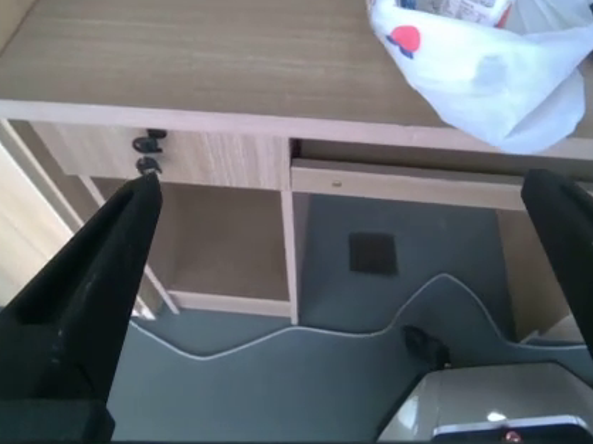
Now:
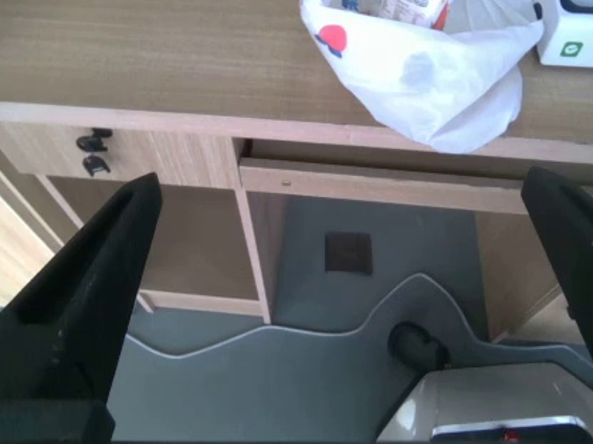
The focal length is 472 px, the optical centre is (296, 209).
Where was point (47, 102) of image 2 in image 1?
[106, 103]
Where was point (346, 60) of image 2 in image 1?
[418, 61]
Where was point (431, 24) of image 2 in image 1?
[494, 25]
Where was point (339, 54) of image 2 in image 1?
[411, 55]
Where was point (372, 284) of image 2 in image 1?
[397, 285]
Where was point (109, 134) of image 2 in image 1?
[164, 135]
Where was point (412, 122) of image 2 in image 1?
[484, 123]
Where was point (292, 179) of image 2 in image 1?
[343, 180]
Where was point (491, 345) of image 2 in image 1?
[519, 345]
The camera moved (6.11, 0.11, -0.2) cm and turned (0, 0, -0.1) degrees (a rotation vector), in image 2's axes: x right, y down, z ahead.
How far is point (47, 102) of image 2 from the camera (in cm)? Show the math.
Same point in image 1: (106, 103)
Lens distortion: small
Without the rotation = (106, 103) rotated by (0, 0, 0.1) degrees = (106, 103)
Shift in x = 106 - 47 = 59 px
Pixels from centre = 106 - 296 = -190 px
Depth = (focal length · move right - pixels from centre · move ahead) / shift = (472 · 6.11 - (-190) · (-0.2)) / 59 = (2883.92 - 38) / 59 = 2845.92 / 59 = 48.2 cm
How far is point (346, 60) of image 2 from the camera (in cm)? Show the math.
Same point in image 1: (418, 61)
Lens distortion: small
Without the rotation = (418, 61) rotated by (0, 0, 0.1) degrees = (418, 61)
Shift in x = 418 - 346 = 72 px
Pixels from centre = 418 - 296 = 122 px
Depth = (focal length · move right - pixels from centre · move ahead) / shift = (472 · 6.11 - 122 · (-0.2)) / 72 = (2883.92 - (-24.4)) / 72 = 2908.32 / 72 = 40.4 cm
